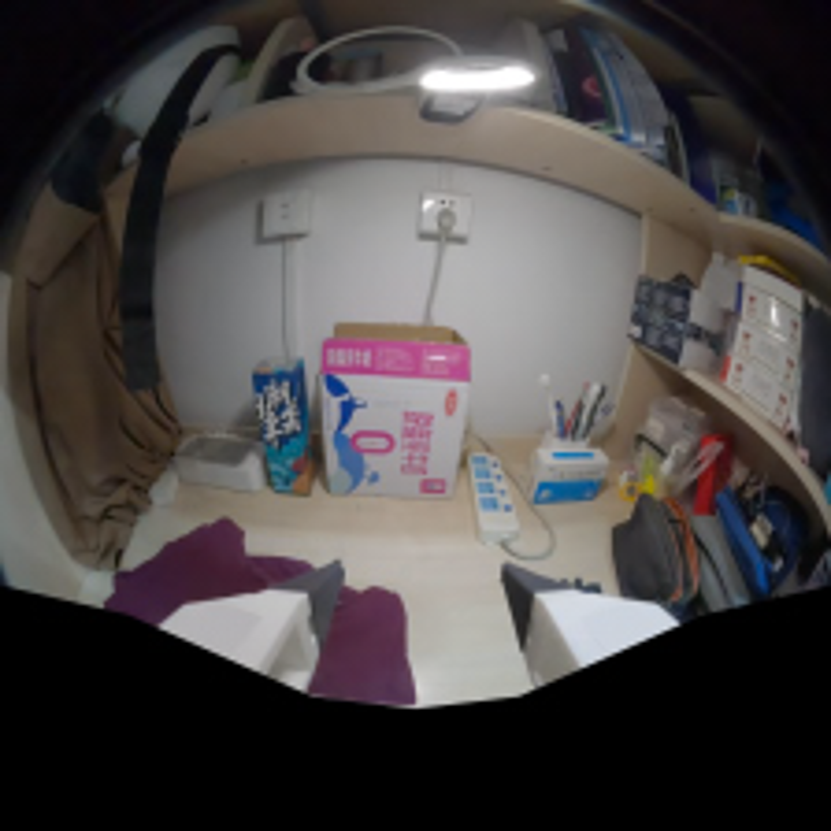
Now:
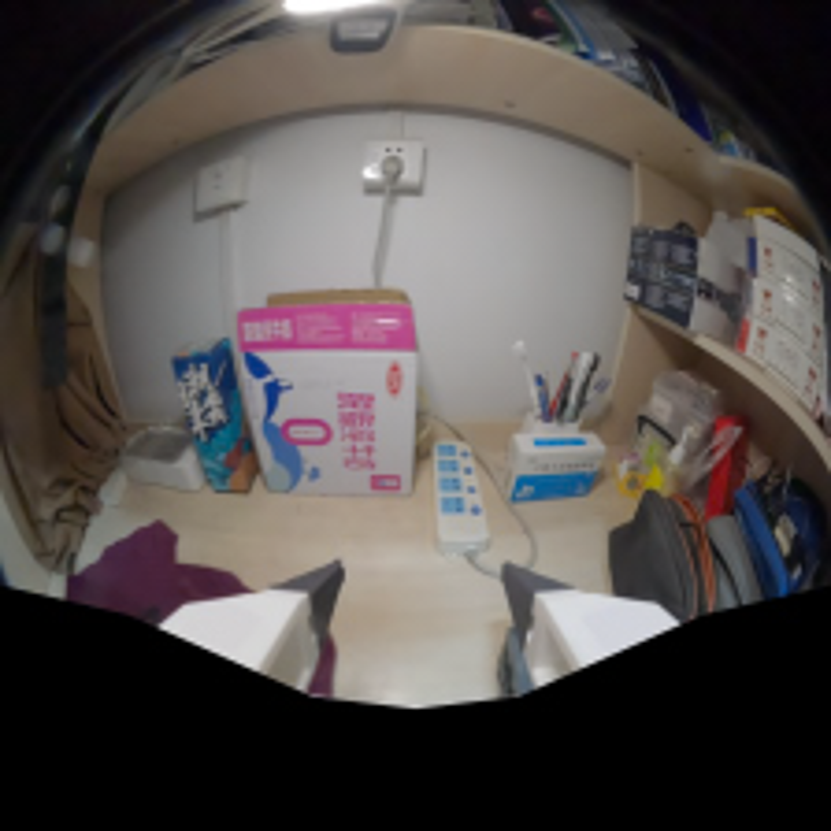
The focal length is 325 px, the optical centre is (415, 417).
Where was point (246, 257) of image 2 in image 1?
[309, 285]
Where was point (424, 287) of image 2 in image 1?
[465, 324]
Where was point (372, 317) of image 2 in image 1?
[439, 353]
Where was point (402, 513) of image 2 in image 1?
[446, 511]
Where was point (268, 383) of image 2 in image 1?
[344, 401]
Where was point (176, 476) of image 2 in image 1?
[237, 478]
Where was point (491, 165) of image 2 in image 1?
[525, 219]
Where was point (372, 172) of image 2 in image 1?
[430, 223]
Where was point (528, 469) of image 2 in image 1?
[548, 476]
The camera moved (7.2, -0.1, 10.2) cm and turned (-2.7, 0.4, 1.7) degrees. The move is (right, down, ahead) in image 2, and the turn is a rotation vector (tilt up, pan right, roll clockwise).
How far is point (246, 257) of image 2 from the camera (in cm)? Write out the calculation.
Match in image 1: (309, 285)
Lens distortion: too large to triangulate
Depth ≈ 44.9 cm
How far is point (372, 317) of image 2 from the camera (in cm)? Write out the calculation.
Match in image 1: (439, 353)
Lens distortion: small
With the camera's turn undone = (439, 353) rotated by (2.7, -0.4, -1.7) degrees = (435, 336)
Disparity in x = 435 − 372 = 63 px
Pixels from centre = 435 − 415 = 20 px
Depth = (focal length × move right − pixels from centre × move ahead) / disparity = (325 × 7.2 − 20 × 10.2) / 63 = (2340 − 204) / 63 = 2136 / 63 = 33.9 cm
